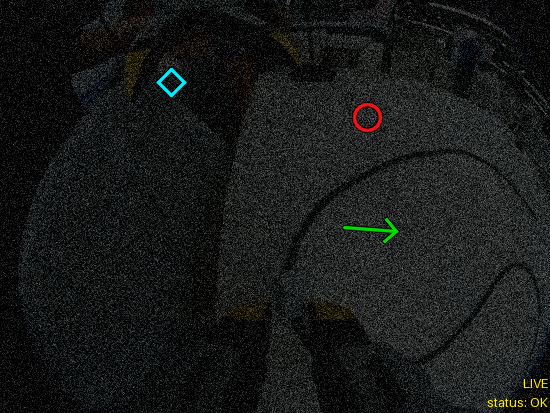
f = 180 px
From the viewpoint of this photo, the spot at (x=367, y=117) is 23 cm away.
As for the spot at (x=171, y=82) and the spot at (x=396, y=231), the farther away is the spot at (x=171, y=82).
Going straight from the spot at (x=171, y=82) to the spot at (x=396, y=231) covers 58 cm.
